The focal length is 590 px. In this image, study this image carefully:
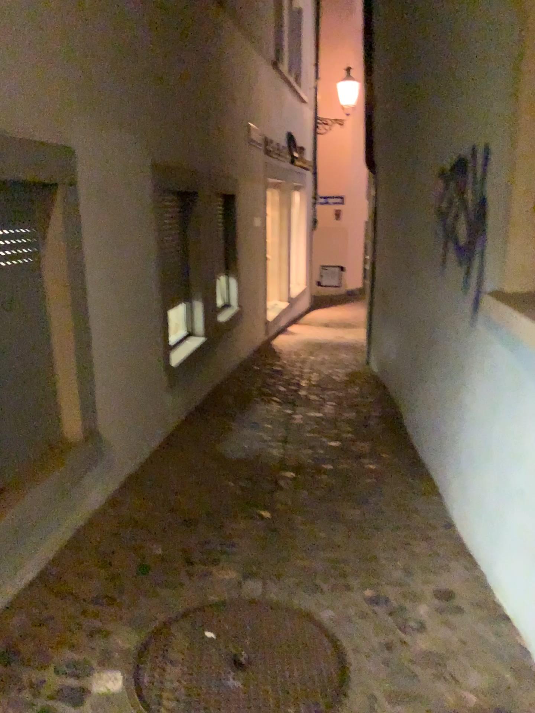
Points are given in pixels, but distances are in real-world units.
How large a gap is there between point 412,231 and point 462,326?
1738 millimetres

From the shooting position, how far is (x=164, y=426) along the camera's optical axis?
387 cm

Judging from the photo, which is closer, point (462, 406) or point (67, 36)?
point (67, 36)

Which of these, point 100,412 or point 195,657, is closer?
point 195,657

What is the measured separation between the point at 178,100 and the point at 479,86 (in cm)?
195

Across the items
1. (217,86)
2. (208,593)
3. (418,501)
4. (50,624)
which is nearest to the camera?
(50,624)

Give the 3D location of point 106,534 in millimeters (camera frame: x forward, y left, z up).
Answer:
(2723, 741, -859)

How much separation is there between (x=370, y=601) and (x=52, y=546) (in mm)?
1297

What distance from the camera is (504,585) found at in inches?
87.8

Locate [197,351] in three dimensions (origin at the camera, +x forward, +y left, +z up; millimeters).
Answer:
(4500, 523, -17)

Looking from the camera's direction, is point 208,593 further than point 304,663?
Yes

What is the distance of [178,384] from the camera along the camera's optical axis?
13.3ft

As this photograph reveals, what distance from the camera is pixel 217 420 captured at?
447 centimetres

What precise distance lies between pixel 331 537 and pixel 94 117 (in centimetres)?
222

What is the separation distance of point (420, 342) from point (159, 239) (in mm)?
1937

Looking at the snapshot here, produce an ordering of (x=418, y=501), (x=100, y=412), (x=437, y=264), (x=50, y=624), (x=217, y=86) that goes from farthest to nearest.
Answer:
(x=217, y=86) → (x=437, y=264) → (x=418, y=501) → (x=100, y=412) → (x=50, y=624)

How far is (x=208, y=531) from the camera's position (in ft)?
9.21

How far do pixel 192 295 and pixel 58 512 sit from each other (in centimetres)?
221

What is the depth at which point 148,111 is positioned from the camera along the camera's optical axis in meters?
3.31

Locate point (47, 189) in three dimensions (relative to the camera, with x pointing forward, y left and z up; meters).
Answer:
(2.42, 0.90, 0.65)

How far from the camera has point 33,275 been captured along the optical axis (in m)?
2.39

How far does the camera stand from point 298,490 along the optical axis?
10.8 ft

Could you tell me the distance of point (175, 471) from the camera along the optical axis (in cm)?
348
